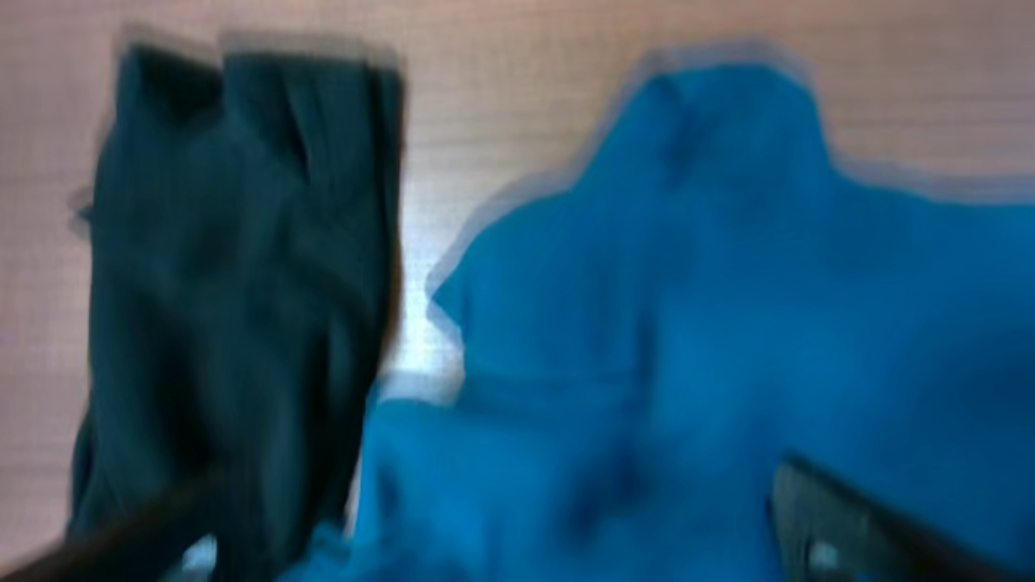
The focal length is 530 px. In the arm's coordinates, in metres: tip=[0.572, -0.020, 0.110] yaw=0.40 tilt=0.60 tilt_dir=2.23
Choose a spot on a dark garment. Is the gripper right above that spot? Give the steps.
Dark garment: pixel (243, 212)
Spot straight below the gripper: (563, 416)
Offset right in the image: about -0.123 m
Offset up in the image: about 0.076 m
Image right, in the arm's axes = (cos(yaw), sin(yaw)) = (cos(0.40), sin(0.40)) = (0.921, 0.389)
Image up, in the arm's axes = (-sin(yaw), cos(yaw)) = (-0.389, 0.921)
Move = offset right * image right + offset up * image up = -0.123 * (0.921, 0.389) + 0.076 * (-0.389, 0.921) = (-0.143, 0.022) m
Goal = tip + move = (0.572, -0.020) + (-0.143, 0.022) = (0.429, 0.002) m
Distance to move = sqrt((-0.143)^2 + 0.022^2) = 0.145 m
Lined up (within 0.02 m)? 0.145 >= 0.02, so no
